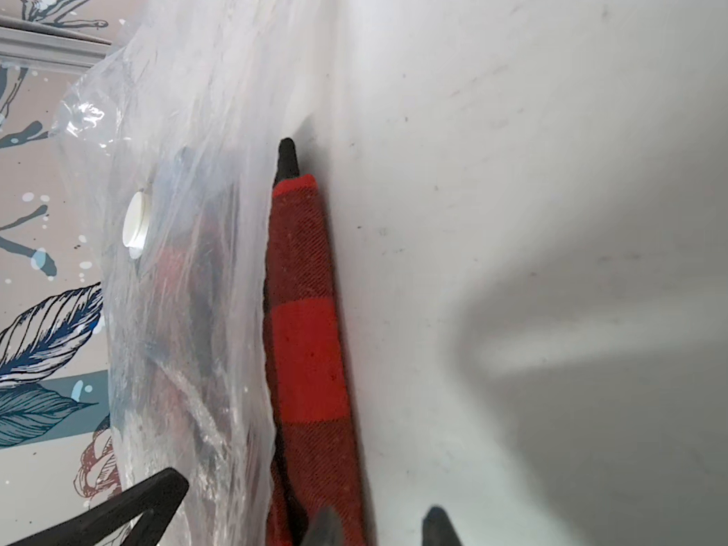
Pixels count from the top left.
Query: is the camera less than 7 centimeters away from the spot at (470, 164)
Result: No.
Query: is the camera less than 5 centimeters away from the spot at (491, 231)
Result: No.
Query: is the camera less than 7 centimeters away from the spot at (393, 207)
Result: No.
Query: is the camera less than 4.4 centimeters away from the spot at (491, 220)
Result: No.
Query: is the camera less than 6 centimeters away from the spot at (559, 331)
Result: No.
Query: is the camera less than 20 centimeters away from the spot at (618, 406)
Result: Yes.
